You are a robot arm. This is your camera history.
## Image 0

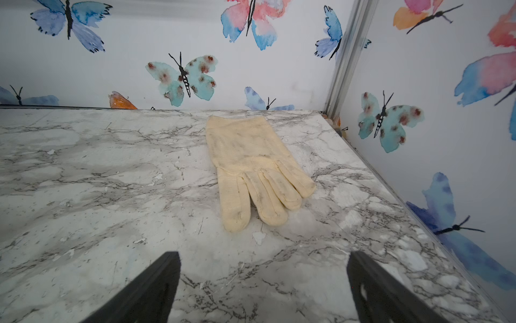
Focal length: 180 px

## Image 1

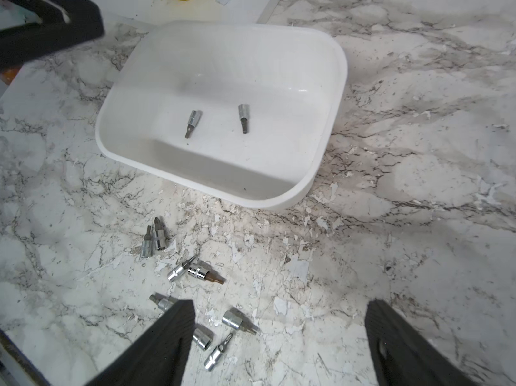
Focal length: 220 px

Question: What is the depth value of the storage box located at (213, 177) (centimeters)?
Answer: 26

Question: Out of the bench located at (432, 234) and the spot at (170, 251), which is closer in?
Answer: bench located at (432, 234)

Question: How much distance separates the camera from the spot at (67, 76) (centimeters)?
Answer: 40

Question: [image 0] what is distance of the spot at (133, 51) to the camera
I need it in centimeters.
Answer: 37

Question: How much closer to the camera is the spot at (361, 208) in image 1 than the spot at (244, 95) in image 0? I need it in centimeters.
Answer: 24

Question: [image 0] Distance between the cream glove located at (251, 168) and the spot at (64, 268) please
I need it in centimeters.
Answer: 21

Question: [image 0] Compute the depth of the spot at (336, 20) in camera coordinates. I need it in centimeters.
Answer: 38

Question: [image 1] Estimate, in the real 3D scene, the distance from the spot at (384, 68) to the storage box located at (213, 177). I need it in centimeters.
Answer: 22

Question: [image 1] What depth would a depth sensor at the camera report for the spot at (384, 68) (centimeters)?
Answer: 23

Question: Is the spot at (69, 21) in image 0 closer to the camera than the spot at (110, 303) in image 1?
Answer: No.

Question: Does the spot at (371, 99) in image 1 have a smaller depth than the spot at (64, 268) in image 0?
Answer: No.

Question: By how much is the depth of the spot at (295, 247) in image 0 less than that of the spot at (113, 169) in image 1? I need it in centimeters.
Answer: 11

